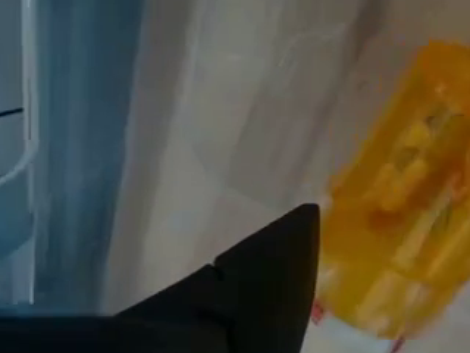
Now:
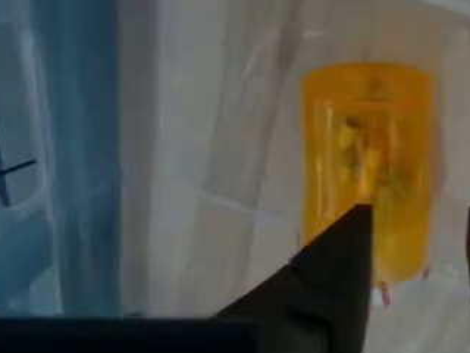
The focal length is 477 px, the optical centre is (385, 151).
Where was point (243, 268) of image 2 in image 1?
hidden
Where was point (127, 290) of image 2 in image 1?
[112, 296]
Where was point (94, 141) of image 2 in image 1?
[93, 115]
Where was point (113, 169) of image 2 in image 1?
[113, 152]
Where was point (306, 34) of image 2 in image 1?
[396, 2]
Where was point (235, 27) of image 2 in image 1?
out of view
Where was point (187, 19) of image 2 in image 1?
out of view
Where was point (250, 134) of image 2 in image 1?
[297, 126]
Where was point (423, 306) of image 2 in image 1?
out of view
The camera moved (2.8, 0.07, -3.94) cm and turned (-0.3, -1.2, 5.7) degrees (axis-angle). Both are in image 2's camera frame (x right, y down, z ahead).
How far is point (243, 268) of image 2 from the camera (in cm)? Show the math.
Same point in image 1: hidden, so can't triangulate
Estimated depth ≈ 22.5 cm
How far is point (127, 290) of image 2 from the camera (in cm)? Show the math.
Same point in image 1: (112, 296)
Lens distortion: small
Without the rotation = (112, 296) rotated by (0.3, 1.2, -5.7) degrees = (141, 317)
Shift in y = 317 - 290 = 27 px
Pixels from centre = 317 - 151 = 166 px
Depth = (focal length * move down - pixels from centre * move ahead) / shift = (477 * 0.07 - 166 * (-3.94)) / 27 = (33.39 - (-654.04)) / 27 = 687.43 / 27 = 25.5 cm
